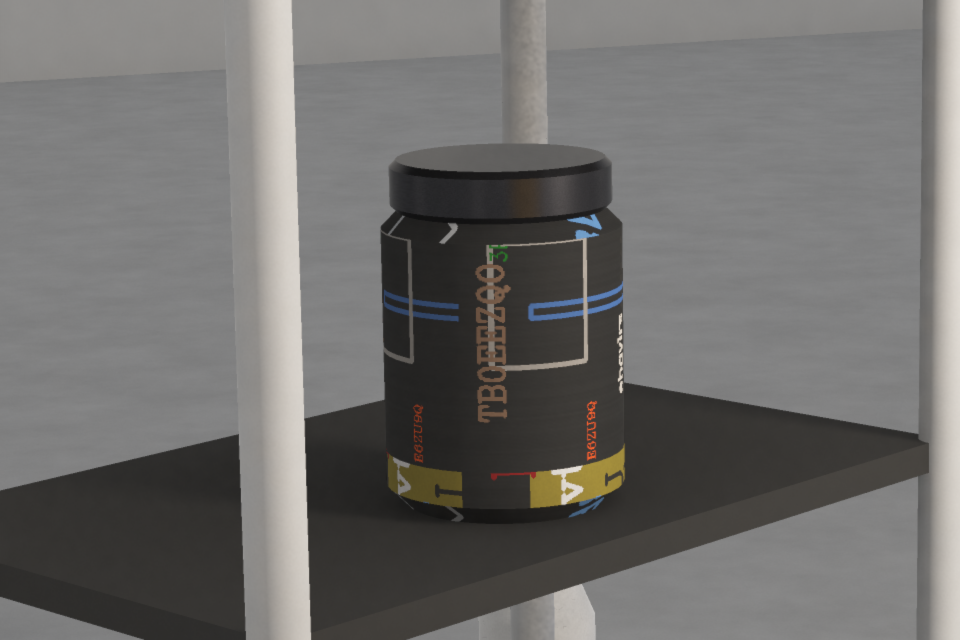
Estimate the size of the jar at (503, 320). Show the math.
True span ≈ 11.5 cm
Edge pixels: (499, 143), (508, 523)
Apparent span = √((508 − 499)² + (523 − 143)²) = 380 px
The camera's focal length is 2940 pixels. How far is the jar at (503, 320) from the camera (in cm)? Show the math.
Distance = focal length × true span / apparent span = 2940 × 11.5 / 380 = 89.0 cm
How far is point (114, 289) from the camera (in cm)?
225.9
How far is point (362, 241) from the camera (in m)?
2.460
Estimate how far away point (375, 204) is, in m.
2.661
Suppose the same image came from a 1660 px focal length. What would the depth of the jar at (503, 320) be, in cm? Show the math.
Distance = focal length × true span / apparent span = 1660 × 11.5 / 380 = 50.2 cm
